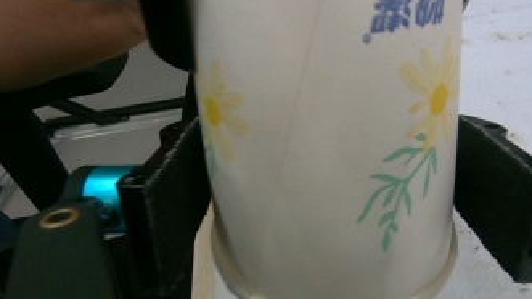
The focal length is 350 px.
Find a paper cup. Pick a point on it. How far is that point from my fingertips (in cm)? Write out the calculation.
Where the fingertips would meet: pixel (327, 177), depth ≈ 11.2 cm
Paper cup: pixel (327, 40), depth ≈ 6.4 cm
Forward = object depth - fingertip depth = 6.4 - 11.2 = -4.8 cm
Right of the fingertips ≈ -0.4 cm
Down from the fingertips ≈ -2.8 cm
Straight-line distance = sqrt(forward^2 + right^2 + down^2) = sqrt((-4.8)^2 + (-0.4)^2 + (-2.8)^2) = 5.6 cm
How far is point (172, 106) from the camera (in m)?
1.46
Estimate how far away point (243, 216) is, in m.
0.08
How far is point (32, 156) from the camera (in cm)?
38.9
